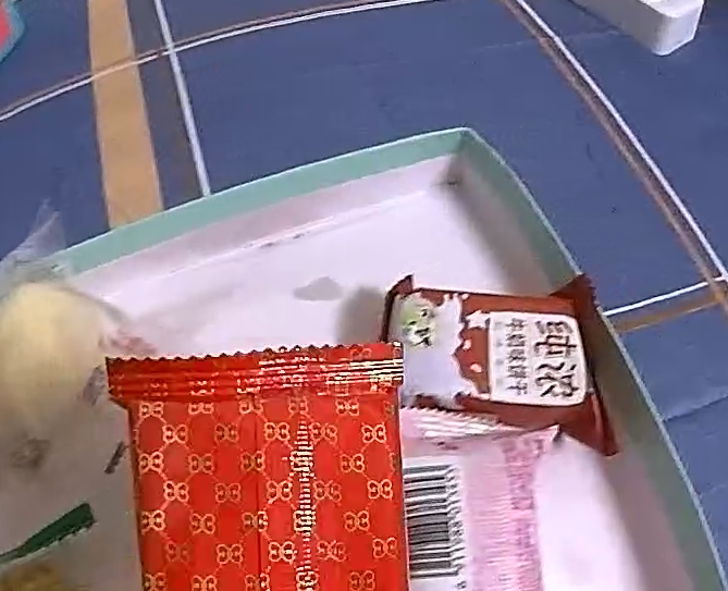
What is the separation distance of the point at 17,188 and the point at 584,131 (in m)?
0.275

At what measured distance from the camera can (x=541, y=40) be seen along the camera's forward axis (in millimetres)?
344

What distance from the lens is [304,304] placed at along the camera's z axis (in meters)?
0.253

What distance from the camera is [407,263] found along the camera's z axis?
0.861 ft

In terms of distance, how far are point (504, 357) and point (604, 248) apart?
0.292 ft

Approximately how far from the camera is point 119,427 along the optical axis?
19.9 cm

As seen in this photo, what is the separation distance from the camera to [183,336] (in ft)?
0.810

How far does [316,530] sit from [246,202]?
0.554ft

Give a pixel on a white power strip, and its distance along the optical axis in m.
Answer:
[646,15], 0.334 m

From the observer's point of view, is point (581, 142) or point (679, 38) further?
point (679, 38)

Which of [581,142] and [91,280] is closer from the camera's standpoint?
[91,280]

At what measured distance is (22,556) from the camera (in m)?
0.191

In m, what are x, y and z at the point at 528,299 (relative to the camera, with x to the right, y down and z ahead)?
(0.055, 0.000, 0.222)

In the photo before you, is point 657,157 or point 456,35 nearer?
point 657,157

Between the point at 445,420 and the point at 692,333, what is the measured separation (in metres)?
0.119

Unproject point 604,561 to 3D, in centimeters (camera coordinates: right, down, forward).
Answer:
(8.1, 8.2, 19.8)

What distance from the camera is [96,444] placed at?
0.637 feet

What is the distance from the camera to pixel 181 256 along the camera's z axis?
0.260 m
